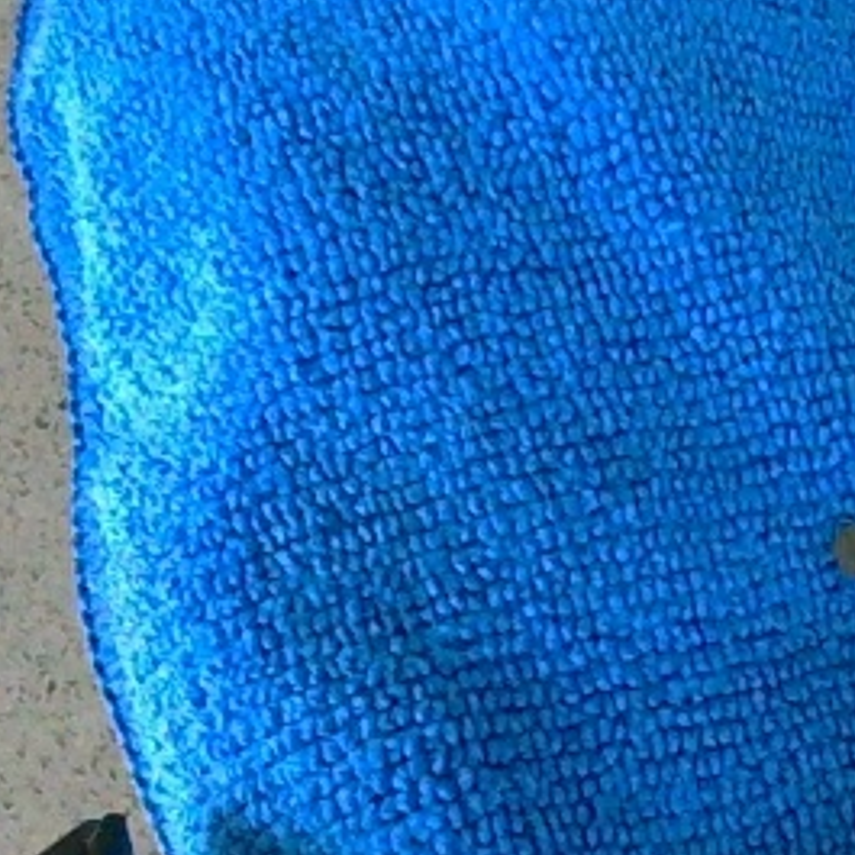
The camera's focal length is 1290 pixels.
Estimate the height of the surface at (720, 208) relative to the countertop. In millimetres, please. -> approx. 154 mm
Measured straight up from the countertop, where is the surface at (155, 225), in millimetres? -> approx. 154 mm
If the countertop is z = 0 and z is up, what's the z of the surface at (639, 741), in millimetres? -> approx. 158 mm
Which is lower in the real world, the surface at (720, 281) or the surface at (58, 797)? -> the surface at (58, 797)
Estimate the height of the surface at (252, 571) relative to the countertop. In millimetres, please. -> approx. 160 mm
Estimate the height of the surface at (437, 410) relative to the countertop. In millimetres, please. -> approx. 159 mm
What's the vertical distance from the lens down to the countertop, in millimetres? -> approx. 256 mm
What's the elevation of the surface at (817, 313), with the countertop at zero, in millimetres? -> approx. 151 mm
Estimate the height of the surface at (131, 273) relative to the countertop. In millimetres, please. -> approx. 153 mm
